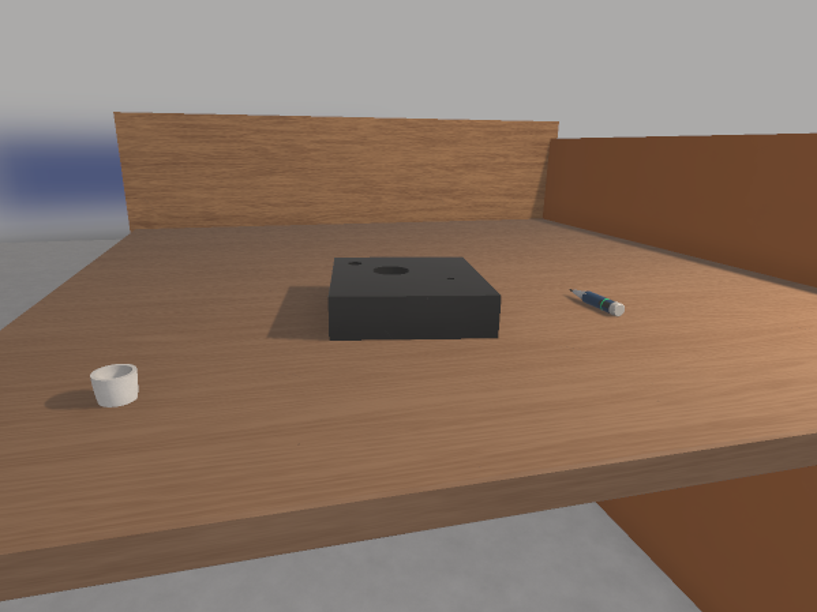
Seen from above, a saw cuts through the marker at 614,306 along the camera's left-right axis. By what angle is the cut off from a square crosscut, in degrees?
19
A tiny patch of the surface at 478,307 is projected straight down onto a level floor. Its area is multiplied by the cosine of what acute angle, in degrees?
90
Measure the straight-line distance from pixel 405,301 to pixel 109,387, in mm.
258
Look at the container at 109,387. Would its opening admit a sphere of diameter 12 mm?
Yep
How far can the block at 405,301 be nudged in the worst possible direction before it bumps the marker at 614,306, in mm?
132
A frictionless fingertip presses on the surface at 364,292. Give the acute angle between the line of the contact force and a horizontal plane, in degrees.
88
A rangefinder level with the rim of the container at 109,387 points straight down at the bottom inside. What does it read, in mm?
18
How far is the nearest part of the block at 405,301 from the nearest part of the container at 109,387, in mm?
175
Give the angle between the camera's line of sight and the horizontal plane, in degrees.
17
